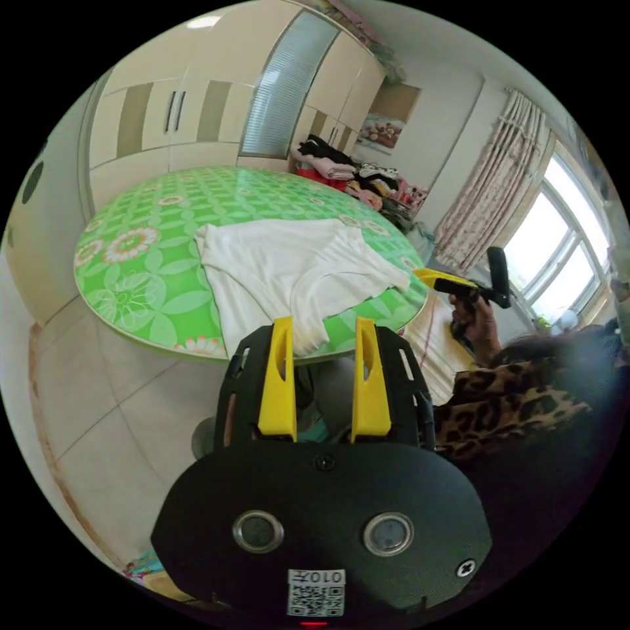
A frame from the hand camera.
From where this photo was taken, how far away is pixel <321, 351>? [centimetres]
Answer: About 22.1 centimetres from the camera.
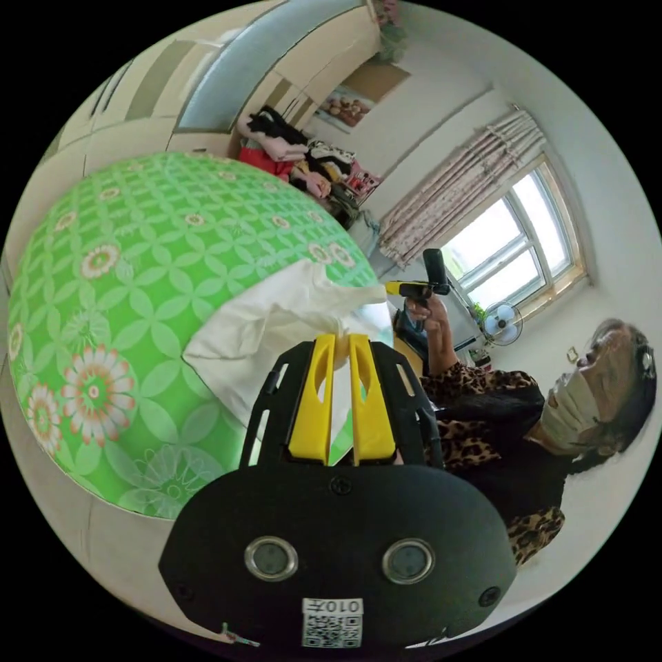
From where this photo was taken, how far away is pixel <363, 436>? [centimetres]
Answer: About 6.6 centimetres from the camera.
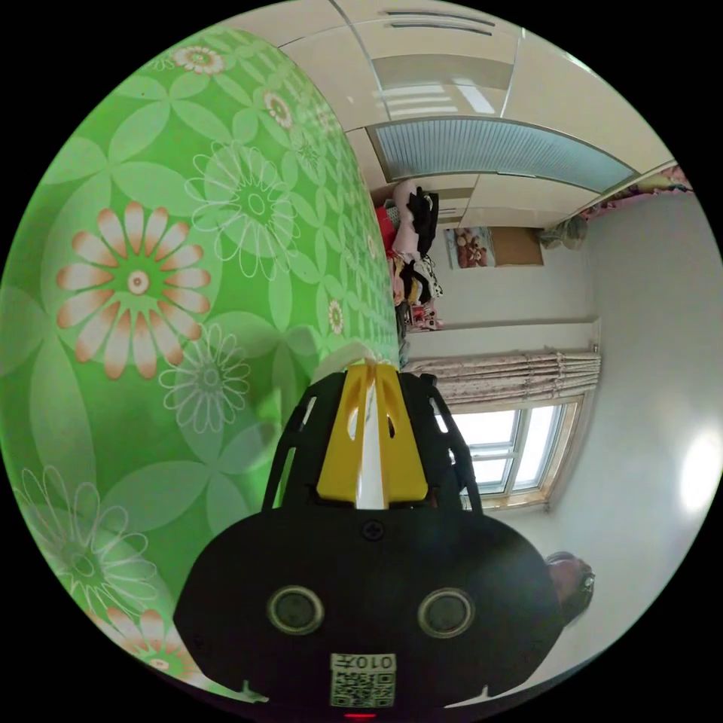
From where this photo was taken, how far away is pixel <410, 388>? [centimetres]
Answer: About 10.3 centimetres from the camera.
